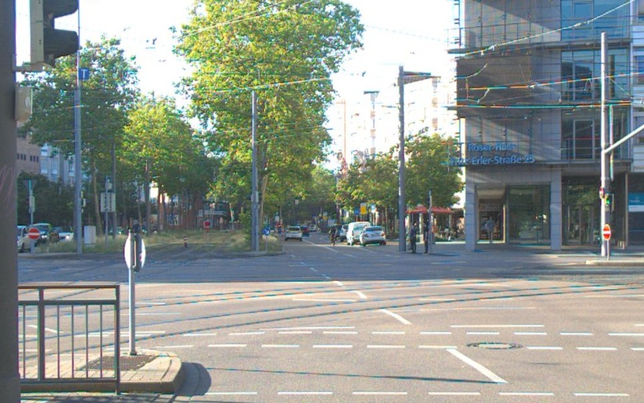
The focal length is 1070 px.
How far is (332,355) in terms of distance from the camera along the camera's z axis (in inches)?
514

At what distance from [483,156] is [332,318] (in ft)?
154

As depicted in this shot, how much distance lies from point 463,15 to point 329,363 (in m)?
53.9

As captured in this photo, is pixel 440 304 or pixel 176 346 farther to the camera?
pixel 440 304

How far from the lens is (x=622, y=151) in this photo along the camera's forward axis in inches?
2379

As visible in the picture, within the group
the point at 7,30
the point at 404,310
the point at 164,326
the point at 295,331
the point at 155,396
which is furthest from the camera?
the point at 404,310

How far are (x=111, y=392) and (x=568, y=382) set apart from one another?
451 centimetres

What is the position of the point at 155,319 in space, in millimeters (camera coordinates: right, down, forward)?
(-2905, 1968, 18760)

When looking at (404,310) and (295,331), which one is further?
(404,310)

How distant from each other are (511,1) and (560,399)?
56.4 m

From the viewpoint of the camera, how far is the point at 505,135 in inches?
2460

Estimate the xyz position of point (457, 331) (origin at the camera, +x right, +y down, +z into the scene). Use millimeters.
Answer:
(2015, 1848, 15893)

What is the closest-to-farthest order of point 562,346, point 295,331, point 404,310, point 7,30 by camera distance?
point 7,30, point 562,346, point 295,331, point 404,310

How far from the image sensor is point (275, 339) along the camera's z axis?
589 inches

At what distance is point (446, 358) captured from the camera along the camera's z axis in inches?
500

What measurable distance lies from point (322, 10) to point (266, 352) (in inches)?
2458

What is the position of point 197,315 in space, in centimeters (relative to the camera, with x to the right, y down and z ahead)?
(-223, 195, 1934)

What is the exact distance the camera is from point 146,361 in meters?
11.6

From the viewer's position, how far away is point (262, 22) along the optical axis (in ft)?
225

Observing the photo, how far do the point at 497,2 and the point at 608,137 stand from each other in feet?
34.4

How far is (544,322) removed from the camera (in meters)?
17.3

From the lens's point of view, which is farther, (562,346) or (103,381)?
(562,346)

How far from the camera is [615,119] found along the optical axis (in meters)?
61.8
